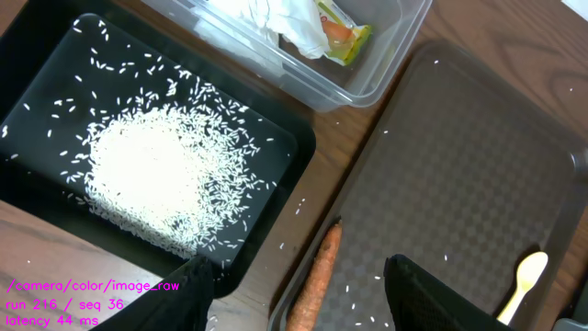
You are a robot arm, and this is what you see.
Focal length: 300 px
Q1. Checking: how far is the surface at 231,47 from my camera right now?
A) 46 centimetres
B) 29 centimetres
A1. B)

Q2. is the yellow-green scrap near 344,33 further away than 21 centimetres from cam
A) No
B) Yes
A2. B)

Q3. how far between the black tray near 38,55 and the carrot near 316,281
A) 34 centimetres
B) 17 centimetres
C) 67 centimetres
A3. A)

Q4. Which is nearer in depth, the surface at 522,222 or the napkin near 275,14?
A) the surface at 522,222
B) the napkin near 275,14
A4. B)

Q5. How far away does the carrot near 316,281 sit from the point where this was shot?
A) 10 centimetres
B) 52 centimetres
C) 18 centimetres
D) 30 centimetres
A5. D)

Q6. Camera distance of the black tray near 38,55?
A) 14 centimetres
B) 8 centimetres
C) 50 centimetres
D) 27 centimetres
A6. D)

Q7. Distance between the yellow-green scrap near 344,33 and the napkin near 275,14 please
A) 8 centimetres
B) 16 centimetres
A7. A)

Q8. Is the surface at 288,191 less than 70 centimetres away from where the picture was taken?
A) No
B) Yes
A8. B)

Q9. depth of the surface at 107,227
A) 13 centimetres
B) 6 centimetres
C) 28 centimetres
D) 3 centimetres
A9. C)

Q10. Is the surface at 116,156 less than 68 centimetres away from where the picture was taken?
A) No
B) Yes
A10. B)

